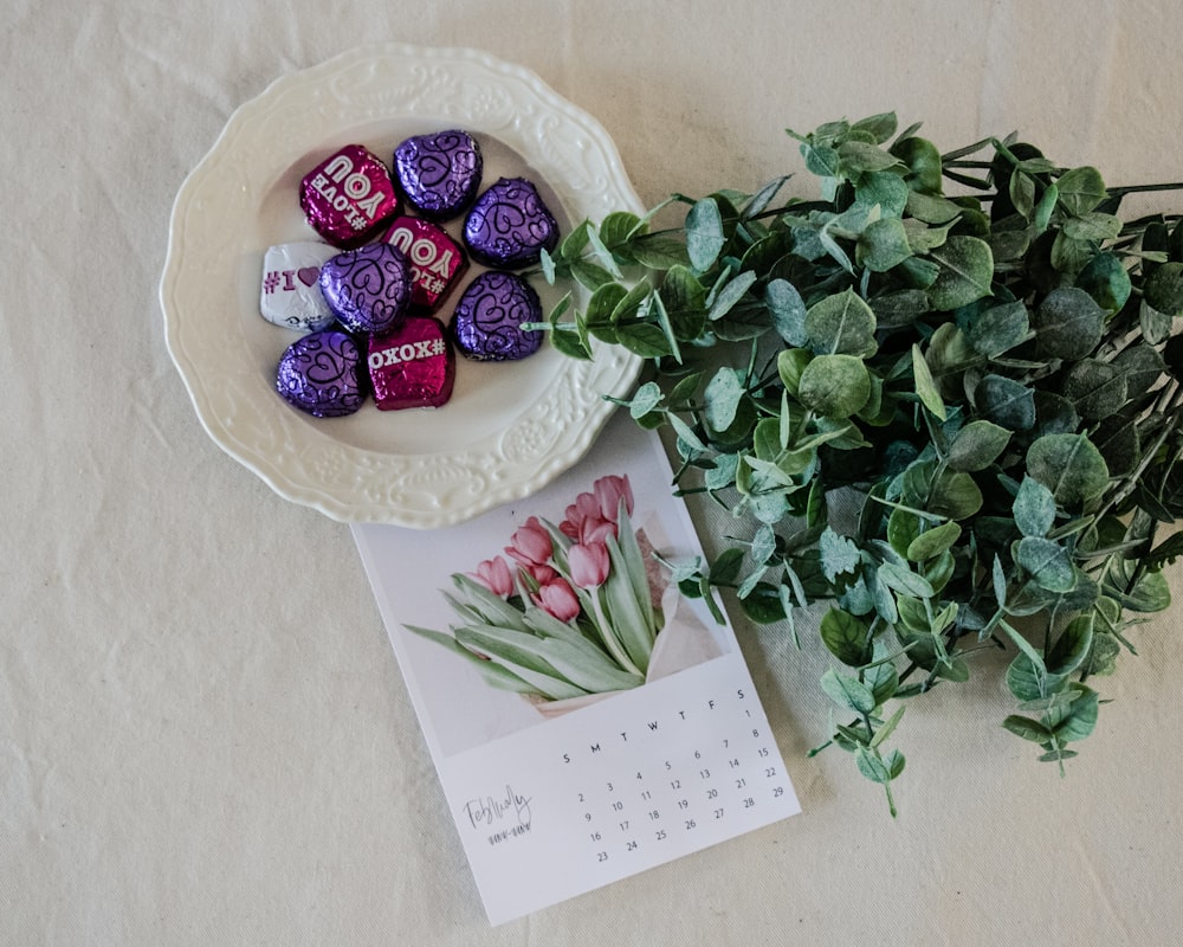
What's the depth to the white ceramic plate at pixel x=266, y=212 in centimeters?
About 46.0 cm
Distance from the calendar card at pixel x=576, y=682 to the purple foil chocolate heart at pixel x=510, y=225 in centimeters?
About 16.2 cm
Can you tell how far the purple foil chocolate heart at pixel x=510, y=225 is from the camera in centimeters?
About 45.0 cm
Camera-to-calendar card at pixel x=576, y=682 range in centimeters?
About 47.6 cm
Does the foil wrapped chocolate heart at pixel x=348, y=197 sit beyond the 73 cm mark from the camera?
No
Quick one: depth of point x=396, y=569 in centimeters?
About 47.3 cm
